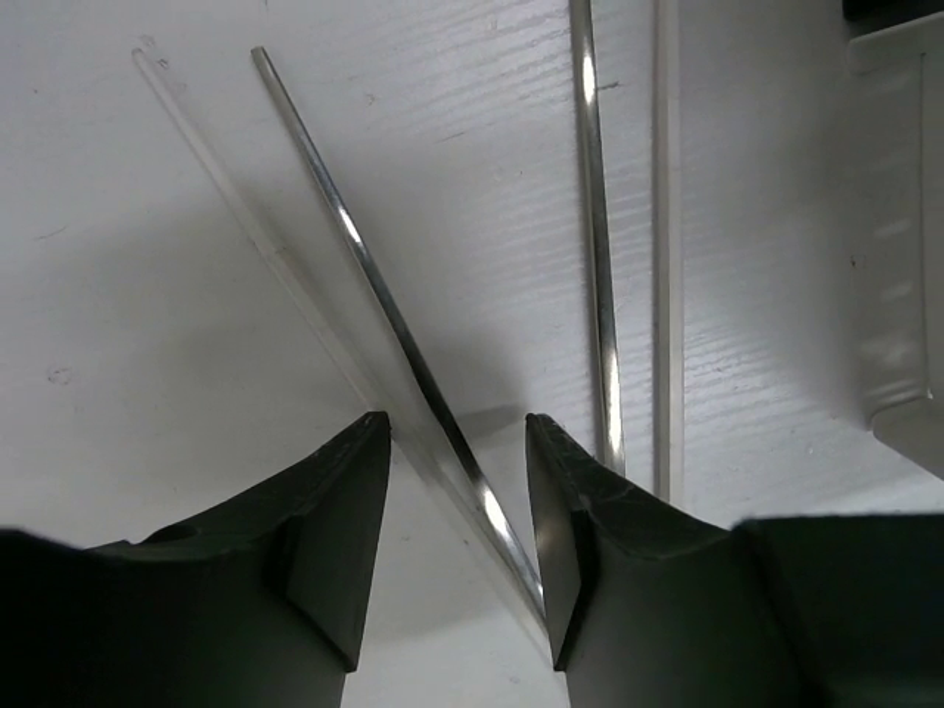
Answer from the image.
Prompt: Along the gripper's pointing direction, how far is the fingertip plane from the silver stick at [369, 266], in millimetres?
Response: ~26mm.

Prompt: Where's the silver stick at [369, 266] relative to the claw, left or right?
Response: Left.

